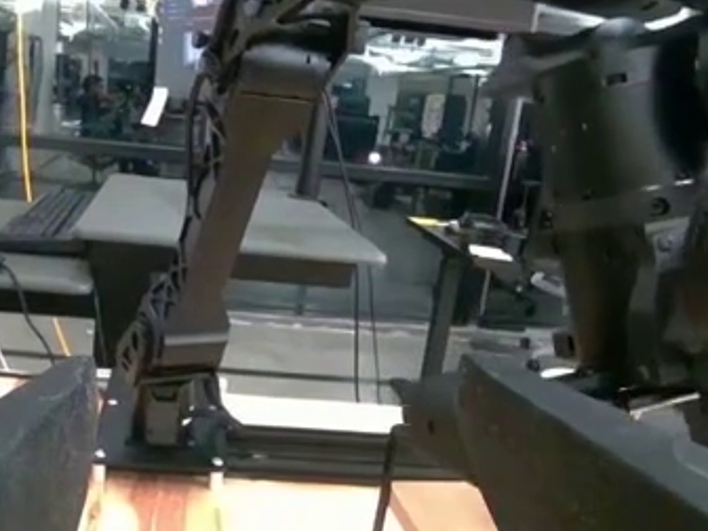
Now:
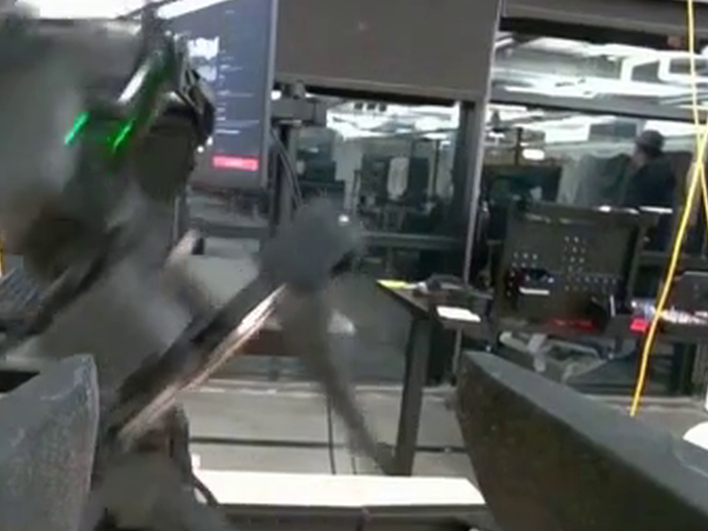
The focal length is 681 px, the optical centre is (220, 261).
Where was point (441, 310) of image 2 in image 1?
[473, 249]
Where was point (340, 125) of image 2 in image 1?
[376, 59]
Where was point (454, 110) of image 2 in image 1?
[496, 45]
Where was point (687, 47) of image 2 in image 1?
out of view
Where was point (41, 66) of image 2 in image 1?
moved
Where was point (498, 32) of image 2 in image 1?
out of view
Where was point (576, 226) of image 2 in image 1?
hidden
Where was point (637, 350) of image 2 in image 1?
hidden
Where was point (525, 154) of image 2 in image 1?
hidden
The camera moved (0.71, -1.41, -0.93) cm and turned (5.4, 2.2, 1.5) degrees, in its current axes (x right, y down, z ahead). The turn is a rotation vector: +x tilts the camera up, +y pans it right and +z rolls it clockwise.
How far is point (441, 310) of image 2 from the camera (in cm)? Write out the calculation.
In image 1: (473, 249)
Lens distortion: small
Without the rotation = (473, 249) rotated by (-5.4, -2.2, -1.5) degrees = (445, 307)
Parallax in x = 445 - 441 = 4 px, too small to triangulate
Estimated depth ≈ 265.4 cm
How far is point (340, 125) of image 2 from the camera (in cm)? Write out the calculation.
In image 1: (376, 59)
Lens distortion: small
Without the rotation = (376, 59) rotated by (-5.4, -2.2, -1.5) degrees = (341, 125)
Parallax in x = 341 - 340 = 1 px, too small to triangulate
Estimated depth ≈ 349.8 cm
